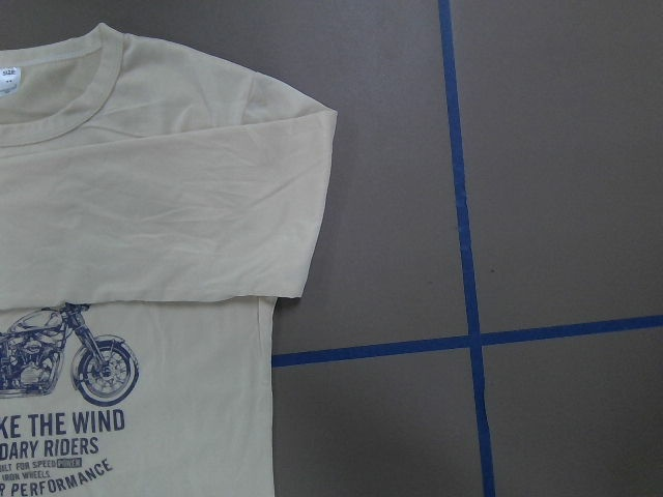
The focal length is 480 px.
<question>Work out how far the spot at pixel x=243, y=28 is from the camera's viewpoint.</question>
<answer>407 mm.</answer>
<question>How far into the scene is the spot at pixel x=345, y=218, counting from the camera?</question>
<answer>403 mm.</answer>
<question>How far does the spot at pixel x=345, y=218 sit from the spot at pixel x=67, y=176?</question>
<answer>229 mm.</answer>
<question>Give the depth of the spot at pixel x=584, y=118 relative to the camera.</question>
<answer>419 mm.</answer>
<question>distance camera the spot at pixel x=7, y=382</question>
<answer>378 mm.</answer>
<question>depth from camera for the spot at pixel x=612, y=309</question>
<answer>411 mm.</answer>
